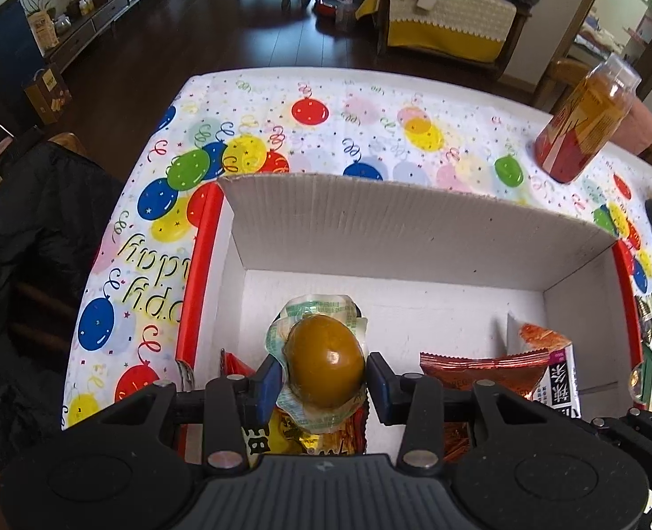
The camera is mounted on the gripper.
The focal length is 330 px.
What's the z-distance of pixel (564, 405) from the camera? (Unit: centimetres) Approx. 17.0 centimetres
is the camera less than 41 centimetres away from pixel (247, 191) Yes
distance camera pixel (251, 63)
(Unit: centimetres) Approx. 155.9 centimetres
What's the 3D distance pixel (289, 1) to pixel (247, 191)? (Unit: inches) Approx. 106.7 inches
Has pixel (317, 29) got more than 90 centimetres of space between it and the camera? Yes
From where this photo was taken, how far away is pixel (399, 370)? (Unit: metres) Approx. 0.234 metres
